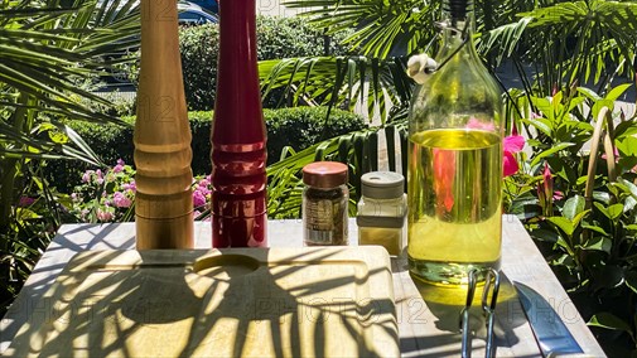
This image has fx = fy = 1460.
- What distance is there between the wooden pepper mill located at [160, 49] and pixel [227, 230]?
- About 0.20 m.
- Estimate how far from the lens the spice jar metal lid located at [326, 174] is.
- About 1.48 m.
- What's the camera's distance to the red salt mill located at [236, 47]?
- About 1.46 m.
